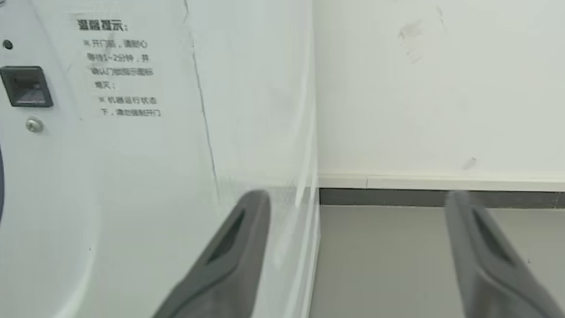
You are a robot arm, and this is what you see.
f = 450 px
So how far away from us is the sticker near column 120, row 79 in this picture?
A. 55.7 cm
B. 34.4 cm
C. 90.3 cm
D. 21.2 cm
D
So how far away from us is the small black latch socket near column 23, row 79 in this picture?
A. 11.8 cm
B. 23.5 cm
B
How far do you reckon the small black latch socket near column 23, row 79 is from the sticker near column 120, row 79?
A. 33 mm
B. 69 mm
B
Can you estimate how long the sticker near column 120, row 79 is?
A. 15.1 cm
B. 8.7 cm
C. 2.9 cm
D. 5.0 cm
D
